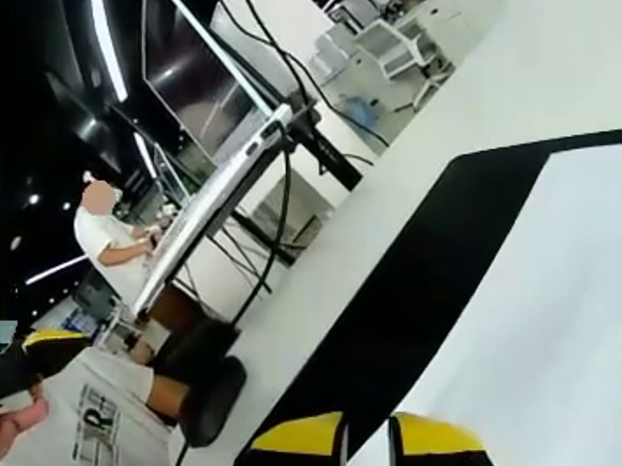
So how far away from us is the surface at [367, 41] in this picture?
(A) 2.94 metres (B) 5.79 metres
A
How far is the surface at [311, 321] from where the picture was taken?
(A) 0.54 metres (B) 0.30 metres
B
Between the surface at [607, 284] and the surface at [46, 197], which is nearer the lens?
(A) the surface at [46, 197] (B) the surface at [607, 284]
B
